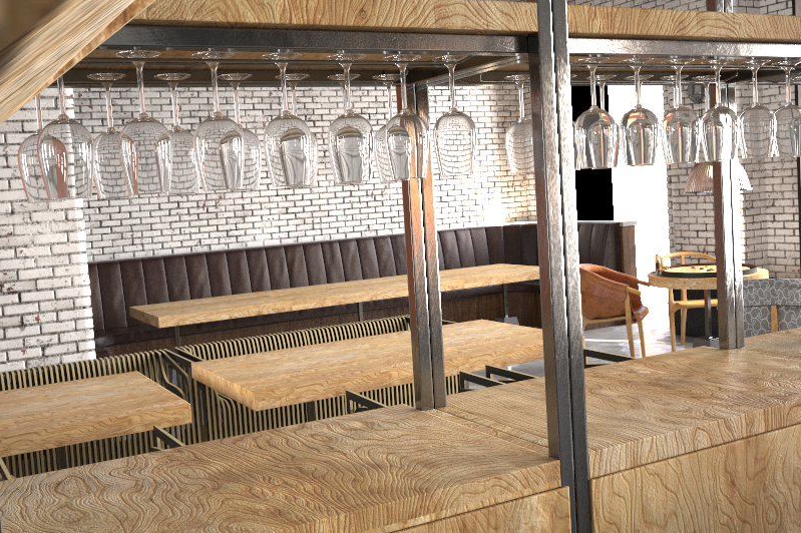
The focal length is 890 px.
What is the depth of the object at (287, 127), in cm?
183.2
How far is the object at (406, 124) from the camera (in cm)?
196.3
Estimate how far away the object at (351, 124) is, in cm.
189.9
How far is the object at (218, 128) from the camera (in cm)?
176.5
